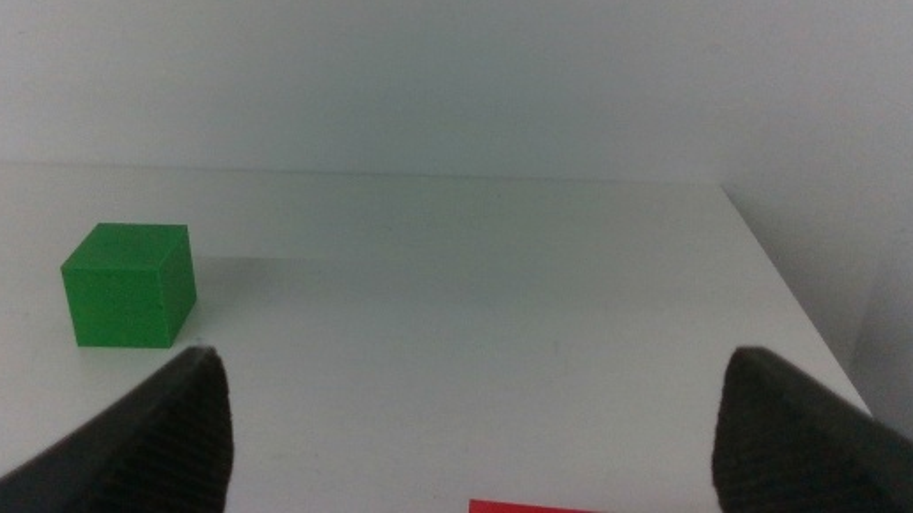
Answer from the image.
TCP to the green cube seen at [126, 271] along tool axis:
28 cm.
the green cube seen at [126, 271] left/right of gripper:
Left.
